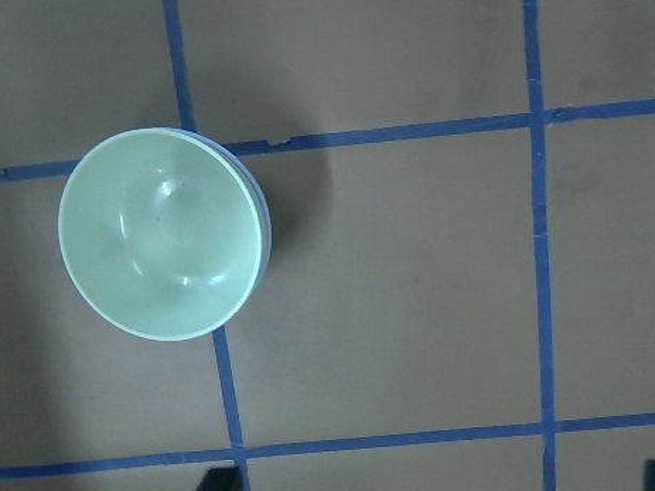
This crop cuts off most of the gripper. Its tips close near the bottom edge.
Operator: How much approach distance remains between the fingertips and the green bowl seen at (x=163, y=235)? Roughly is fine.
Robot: 32 cm
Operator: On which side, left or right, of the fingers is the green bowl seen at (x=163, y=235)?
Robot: left
